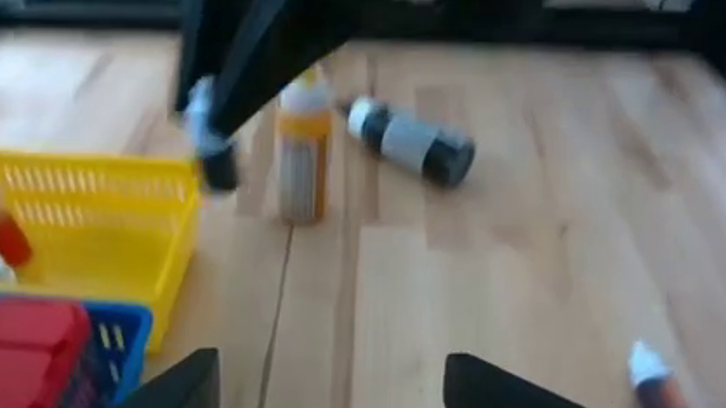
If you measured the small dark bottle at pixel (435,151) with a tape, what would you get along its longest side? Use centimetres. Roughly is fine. 10 centimetres
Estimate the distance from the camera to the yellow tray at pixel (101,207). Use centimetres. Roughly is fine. 36 centimetres
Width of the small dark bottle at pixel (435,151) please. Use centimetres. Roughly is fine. 3 centimetres
